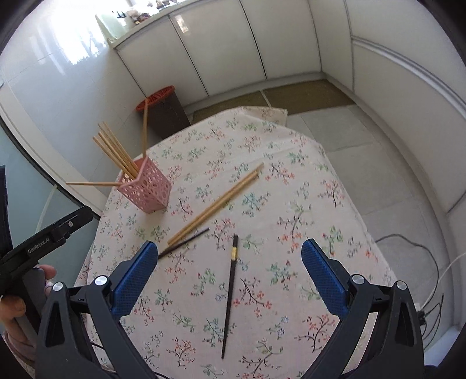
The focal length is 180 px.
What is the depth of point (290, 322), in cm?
18.2
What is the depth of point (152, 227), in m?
0.355
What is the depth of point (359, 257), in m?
0.194
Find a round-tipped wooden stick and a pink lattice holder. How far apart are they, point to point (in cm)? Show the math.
Round-tipped wooden stick: pixel (219, 203), depth ≈ 32.6 cm
Pink lattice holder: pixel (149, 191), depth ≈ 32.7 cm
Offset across the image ≈ 13.9 cm
Depth offset = 32.7 − 32.6 = 0.1 cm
Total distance = √(offset across the image² + depth offset²) = √(13.9² + 0.1²) = 13.9 cm
